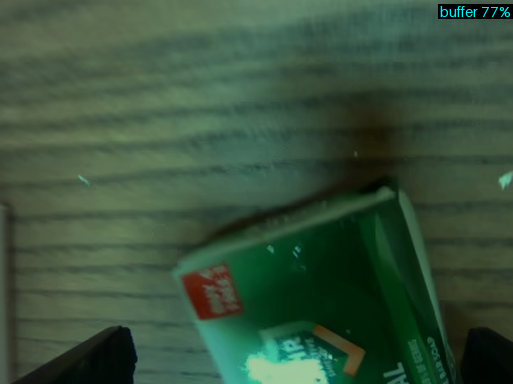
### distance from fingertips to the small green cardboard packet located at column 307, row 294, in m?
0.020 m

